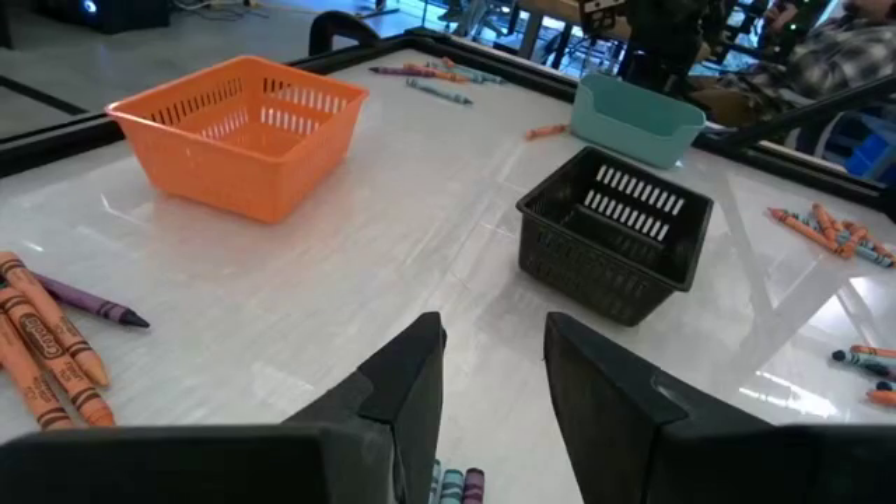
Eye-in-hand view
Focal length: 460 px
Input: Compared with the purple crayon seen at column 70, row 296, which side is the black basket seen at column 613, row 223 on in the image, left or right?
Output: right
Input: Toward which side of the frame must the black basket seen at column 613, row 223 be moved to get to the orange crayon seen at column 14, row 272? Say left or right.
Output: left
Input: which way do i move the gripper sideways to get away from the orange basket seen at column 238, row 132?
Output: right
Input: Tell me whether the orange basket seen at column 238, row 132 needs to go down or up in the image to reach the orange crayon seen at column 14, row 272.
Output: down
